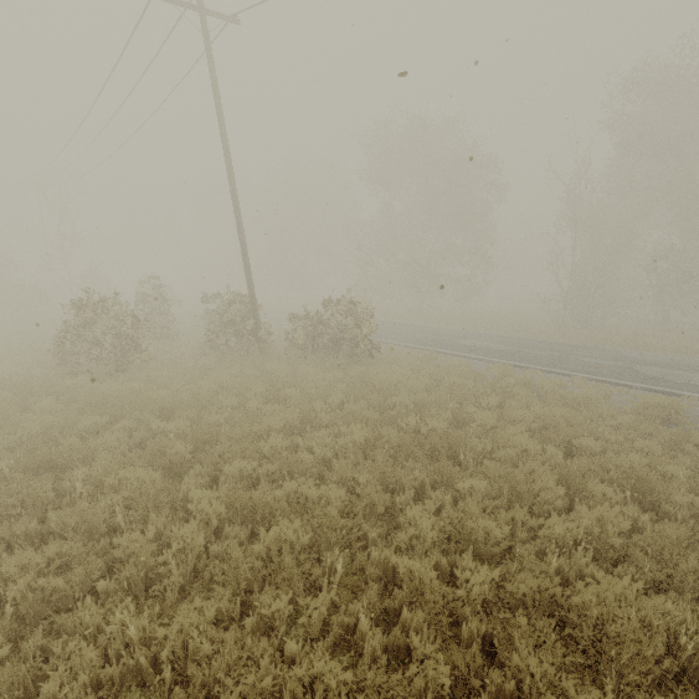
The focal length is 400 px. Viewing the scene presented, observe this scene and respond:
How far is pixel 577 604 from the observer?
13.1ft

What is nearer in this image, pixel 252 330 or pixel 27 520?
pixel 27 520

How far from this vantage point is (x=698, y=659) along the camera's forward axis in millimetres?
3609

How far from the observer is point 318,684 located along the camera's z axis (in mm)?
3315

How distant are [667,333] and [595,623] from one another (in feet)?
85.3

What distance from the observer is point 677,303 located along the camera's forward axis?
2571cm

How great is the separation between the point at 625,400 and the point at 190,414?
39.7 feet

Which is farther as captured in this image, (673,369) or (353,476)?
(673,369)

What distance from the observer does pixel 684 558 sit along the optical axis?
468 centimetres

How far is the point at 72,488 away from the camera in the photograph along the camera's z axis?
20.7 feet

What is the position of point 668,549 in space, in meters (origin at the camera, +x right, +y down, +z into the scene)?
(4.02, 2.52, 4.83)

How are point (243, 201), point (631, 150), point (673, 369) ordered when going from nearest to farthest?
point (673, 369) → point (631, 150) → point (243, 201)

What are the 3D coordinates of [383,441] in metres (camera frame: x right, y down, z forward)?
(0.69, 1.86, 8.00)

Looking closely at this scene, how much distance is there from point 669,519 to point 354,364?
1031cm

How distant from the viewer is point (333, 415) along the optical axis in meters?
9.33

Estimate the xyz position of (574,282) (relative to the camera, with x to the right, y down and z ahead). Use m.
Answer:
(14.22, -4.23, 24.63)

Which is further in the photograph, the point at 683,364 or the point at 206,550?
the point at 683,364

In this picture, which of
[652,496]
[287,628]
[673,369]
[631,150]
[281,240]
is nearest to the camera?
[287,628]

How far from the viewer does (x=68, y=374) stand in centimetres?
1299

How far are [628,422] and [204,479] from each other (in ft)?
30.5
